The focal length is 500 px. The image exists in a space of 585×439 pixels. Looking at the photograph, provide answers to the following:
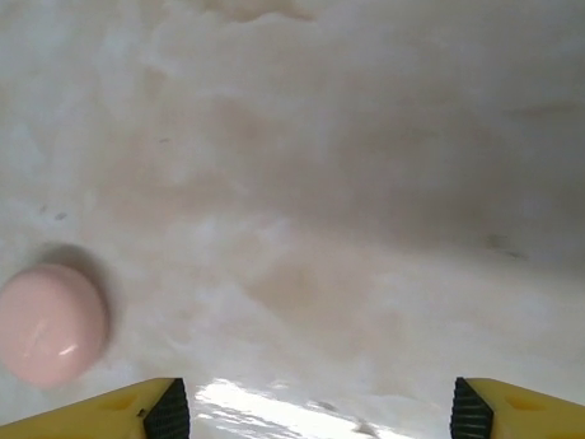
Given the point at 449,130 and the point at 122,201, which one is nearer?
the point at 449,130

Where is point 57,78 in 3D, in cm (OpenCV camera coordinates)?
(-10.1, -6.1, 22.0)

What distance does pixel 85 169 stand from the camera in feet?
0.707

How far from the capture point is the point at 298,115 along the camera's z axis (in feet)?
0.608

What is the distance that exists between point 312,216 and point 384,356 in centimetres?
5.6

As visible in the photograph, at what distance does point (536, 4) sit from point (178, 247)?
15.6cm

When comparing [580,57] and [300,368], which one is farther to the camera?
[300,368]

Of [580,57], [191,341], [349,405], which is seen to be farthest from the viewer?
[191,341]

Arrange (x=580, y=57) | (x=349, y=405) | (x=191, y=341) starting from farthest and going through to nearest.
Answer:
(x=191, y=341)
(x=349, y=405)
(x=580, y=57)

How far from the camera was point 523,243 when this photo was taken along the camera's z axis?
0.528ft

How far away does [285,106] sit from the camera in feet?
0.613

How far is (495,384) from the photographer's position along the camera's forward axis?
0.084 metres

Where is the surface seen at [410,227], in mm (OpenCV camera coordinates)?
(41, 3, 173)

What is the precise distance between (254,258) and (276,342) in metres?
0.033

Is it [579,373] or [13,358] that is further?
[13,358]

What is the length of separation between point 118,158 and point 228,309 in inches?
3.07

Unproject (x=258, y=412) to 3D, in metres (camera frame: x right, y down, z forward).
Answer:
(-0.013, 0.074, 0.192)

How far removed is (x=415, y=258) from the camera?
0.172 m

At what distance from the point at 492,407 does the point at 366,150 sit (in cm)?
11.6

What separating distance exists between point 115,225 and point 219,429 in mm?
92

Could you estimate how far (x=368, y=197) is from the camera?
0.582 ft

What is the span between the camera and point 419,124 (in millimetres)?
171

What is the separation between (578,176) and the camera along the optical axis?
15.6 cm
